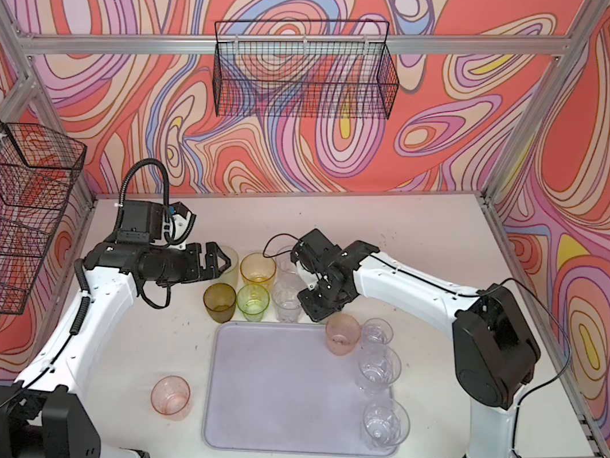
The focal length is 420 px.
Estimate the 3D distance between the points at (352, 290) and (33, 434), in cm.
46.0
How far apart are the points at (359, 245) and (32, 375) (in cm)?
48.5
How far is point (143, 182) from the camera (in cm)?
123.6
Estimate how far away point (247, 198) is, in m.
1.261
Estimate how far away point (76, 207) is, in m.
1.215
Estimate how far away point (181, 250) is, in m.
0.742
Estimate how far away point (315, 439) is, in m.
0.817
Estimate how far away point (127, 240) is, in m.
0.639
